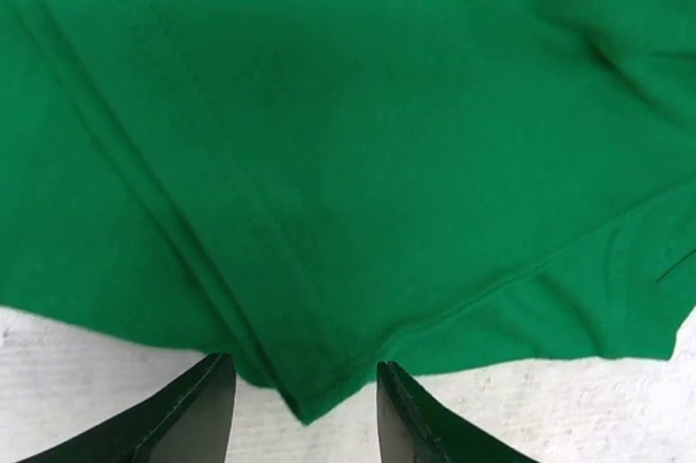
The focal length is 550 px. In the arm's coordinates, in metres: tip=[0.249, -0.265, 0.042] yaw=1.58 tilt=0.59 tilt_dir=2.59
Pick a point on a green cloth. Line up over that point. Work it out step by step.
Green cloth: at (316, 174)
Where the gripper would land: (278, 333)
Gap right in the picture ≈ 0.011 m
Gap up in the picture ≈ 0.048 m
Picture right, in the arm's axes = (cos(yaw), sin(yaw)) = (cos(1.58), sin(1.58)) = (-0.009, 1.000)
Picture up, in the arm's axes = (-sin(yaw), cos(yaw)) = (-1.000, -0.009)
Move = gap right · picture right + gap up · picture up = 0.011 · (-0.009, 1.000) + 0.048 · (-1.000, -0.009) = (-0.048, 0.011) m
Goal = tip + move = (0.249, -0.265) + (-0.048, 0.011) = (0.201, -0.254) m
Distance to move = √((-0.048)² + 0.011²) = 0.049 m
Lined up before the move (within 0.02 m)? 0.049 ≥ 0.02, so no
